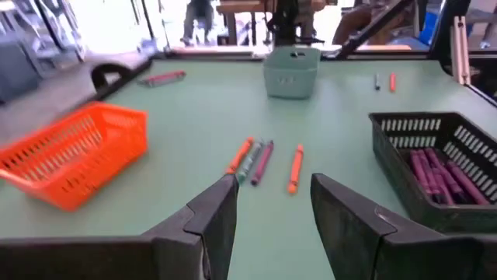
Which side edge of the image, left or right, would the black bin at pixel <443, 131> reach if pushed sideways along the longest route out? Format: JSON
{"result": "left"}

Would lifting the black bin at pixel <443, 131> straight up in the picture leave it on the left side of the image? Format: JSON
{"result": "no"}

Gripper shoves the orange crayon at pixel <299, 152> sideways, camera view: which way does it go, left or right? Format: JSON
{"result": "right"}

